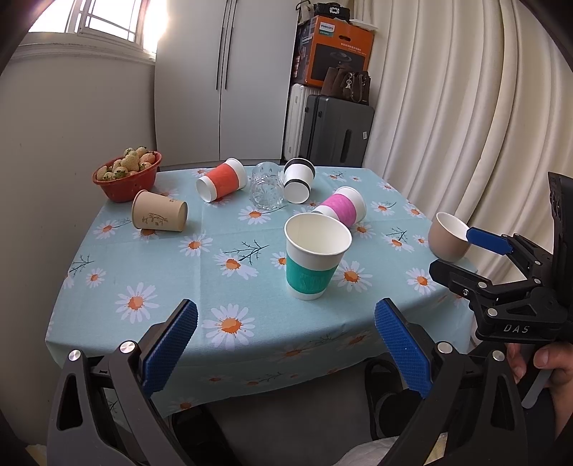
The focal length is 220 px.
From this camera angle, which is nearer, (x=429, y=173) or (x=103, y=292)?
(x=103, y=292)

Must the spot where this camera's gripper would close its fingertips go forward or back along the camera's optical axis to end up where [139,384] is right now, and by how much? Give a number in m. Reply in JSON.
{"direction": "back", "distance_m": 0.084}

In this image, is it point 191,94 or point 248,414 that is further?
point 191,94

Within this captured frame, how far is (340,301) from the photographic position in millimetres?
283

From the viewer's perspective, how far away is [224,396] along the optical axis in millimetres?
332

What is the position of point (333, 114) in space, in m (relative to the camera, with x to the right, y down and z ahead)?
(0.274, -0.742, 1.140)

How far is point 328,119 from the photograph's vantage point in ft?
3.79

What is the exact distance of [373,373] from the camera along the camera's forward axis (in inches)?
21.52

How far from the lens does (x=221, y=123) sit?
4.726 feet

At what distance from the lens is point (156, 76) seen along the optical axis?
1.04 meters

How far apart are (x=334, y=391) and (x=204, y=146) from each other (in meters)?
1.72

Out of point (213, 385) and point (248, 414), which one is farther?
point (248, 414)

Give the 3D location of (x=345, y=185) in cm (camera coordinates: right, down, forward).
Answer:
(15.8, -15.0, 58.0)

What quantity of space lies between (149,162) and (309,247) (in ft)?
1.46

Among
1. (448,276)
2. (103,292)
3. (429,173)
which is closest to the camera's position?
(448,276)

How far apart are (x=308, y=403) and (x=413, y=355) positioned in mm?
594

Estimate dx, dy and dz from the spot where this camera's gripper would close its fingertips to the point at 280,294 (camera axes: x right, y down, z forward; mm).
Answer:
(-9, 36, 152)

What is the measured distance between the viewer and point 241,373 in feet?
0.87

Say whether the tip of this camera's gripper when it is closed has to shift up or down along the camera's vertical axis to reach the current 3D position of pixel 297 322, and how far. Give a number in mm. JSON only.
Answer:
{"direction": "down", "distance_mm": 63}

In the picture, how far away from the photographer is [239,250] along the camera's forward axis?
338 mm

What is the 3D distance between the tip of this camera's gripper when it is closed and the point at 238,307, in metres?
0.15

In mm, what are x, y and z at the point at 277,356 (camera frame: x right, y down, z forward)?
(-12, 147, 253)

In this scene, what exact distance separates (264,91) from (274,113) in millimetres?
196

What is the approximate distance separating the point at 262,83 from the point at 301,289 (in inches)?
63.64

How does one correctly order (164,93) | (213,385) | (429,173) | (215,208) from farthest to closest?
(164,93)
(429,173)
(215,208)
(213,385)

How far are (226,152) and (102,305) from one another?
161.3 cm

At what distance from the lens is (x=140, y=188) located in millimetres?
405
